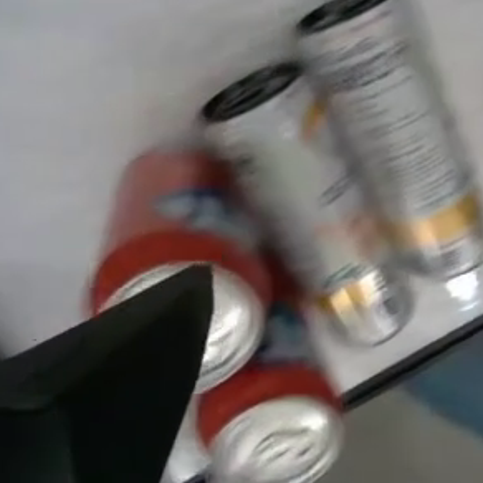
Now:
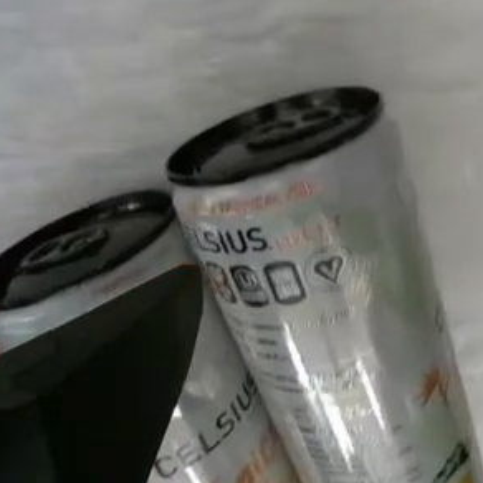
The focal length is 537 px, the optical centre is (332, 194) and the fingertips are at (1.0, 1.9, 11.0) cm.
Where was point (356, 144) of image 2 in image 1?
out of view
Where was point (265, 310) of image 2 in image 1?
[368, 86]
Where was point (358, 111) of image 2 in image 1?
out of view
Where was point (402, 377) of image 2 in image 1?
[435, 116]
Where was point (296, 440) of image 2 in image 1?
[386, 168]
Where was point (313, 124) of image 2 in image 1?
out of view
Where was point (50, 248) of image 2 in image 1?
[233, 98]
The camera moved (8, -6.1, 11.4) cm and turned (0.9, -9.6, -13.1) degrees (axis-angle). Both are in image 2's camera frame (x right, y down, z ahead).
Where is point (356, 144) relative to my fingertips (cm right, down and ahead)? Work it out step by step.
In image 1: out of view, so can't triangulate
Depth ≈ 11.2 cm
Right of the camera = (x - centre x) × depth / focal length = (356 - 332) × 11.2 / 537 = 0.5 cm
Down from the camera = (y - centre y) × depth / focal length = (144 - 194) × 11.2 / 537 = -1.0 cm
From the fingertips = (right, down, depth) - fingertips = (0.5, -1.0, 11.2) - (1.0, 1.9, 11.0) = (-0.5, -2.9, 0.2) cm
Between the fingers? no
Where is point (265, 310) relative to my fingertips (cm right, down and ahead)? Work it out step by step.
In image 1: (368, 86)
Lens distortion: small
With the camera's turn undone = (368, 86) rotated by (-0.9, 9.6, 13.1) degrees = (483, 113)
Parallax in x = 483 - 265 = 218 px
Pixels from centre = 483 - 332 = 151 px
Depth = (focal length × move right - pixels from centre × move ahead) / parallax = (537 × 8 - 151 × 11.4) / 218 = (4296 - 1721.4) / 218 = 2574.6 / 218 = 11.8 cm
Right of the camera = (x - centre x) × depth / focal length = (265 - 332) × 11.8 / 537 = -1.5 cm
Down from the camera = (y - centre y) × depth / focal length = (310 - 194) × 11.8 / 537 = 2.5 cm
From the fingertips = (right, down, depth) - fingertips = (-1.5, 2.5, 11.8) - (1.0, 1.9, 11.0) = (-2.5, 0.6, 0.8) cm
Between the fingers? maybe
